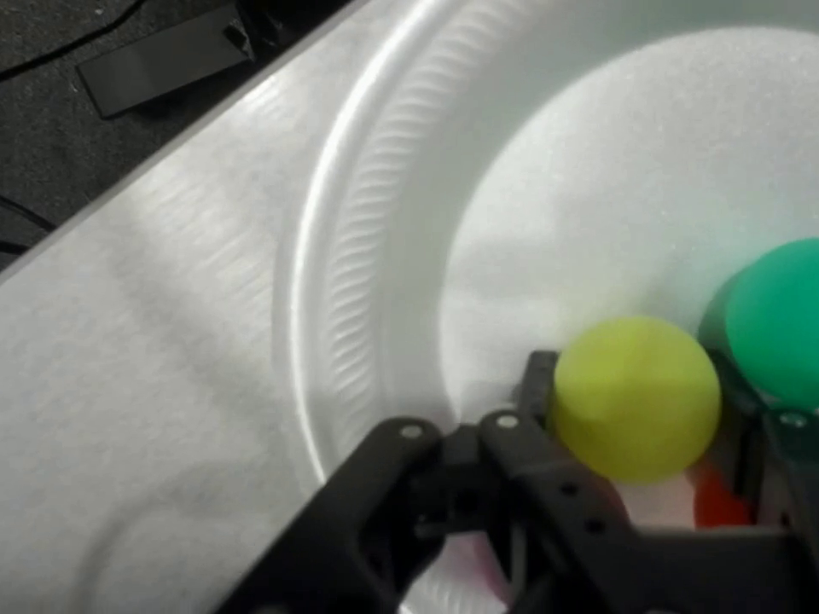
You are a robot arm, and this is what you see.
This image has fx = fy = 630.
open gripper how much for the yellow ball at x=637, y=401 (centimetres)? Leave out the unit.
3.9
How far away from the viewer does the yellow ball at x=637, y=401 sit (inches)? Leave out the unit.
5.6
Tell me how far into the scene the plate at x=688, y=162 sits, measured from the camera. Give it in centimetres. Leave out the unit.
16.0
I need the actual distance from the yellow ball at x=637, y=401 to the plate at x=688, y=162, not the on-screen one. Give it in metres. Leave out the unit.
0.064
